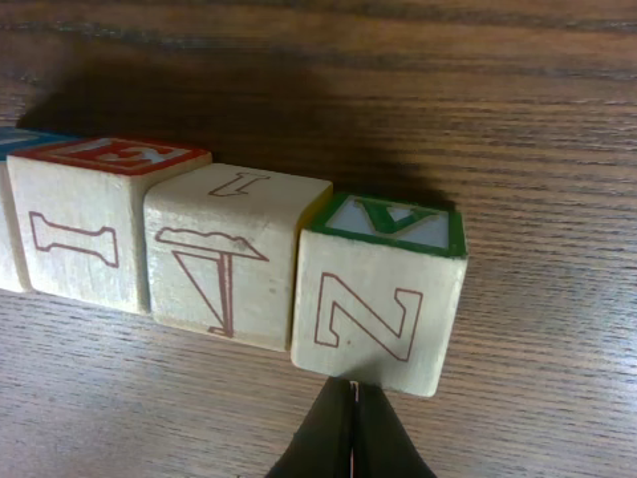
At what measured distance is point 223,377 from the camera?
0.448ft

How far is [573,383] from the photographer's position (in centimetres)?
10.6

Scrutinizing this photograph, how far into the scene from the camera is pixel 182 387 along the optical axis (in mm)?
143

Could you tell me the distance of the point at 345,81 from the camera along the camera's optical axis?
0.313 feet

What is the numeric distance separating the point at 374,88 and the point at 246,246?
4.5 cm

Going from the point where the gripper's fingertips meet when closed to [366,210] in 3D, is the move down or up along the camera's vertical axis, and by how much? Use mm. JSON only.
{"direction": "up", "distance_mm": 41}

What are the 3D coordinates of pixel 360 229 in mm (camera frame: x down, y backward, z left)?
(-2, -80, -8)

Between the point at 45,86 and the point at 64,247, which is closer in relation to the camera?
the point at 64,247

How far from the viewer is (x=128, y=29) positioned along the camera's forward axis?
0.105 metres

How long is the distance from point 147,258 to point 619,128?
99mm

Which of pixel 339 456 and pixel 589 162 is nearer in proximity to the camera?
pixel 339 456

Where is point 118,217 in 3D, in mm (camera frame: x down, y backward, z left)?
(-4, -85, 38)

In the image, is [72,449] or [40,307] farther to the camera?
[72,449]

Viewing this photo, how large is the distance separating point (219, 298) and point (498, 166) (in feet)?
0.215

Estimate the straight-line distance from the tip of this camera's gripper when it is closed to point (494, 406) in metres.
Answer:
0.047

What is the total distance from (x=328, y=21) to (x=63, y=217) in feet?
0.221

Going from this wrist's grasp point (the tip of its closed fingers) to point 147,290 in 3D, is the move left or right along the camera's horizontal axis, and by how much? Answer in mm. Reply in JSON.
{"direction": "left", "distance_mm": 42}

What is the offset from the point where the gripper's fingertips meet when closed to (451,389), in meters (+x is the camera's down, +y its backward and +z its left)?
(0.007, -0.021, -0.030)

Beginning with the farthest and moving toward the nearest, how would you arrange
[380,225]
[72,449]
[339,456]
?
[72,449]
[380,225]
[339,456]

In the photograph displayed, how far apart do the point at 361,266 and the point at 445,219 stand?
2.6 centimetres

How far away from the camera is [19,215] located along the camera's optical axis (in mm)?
91

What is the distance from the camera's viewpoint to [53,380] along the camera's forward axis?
6.21 inches

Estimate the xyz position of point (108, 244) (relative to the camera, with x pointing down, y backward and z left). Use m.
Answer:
(0.001, -0.088, 0.041)

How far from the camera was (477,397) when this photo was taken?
4.52 inches

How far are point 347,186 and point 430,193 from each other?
0.020 meters

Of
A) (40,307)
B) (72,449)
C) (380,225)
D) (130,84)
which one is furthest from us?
(72,449)

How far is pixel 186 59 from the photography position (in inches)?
4.08
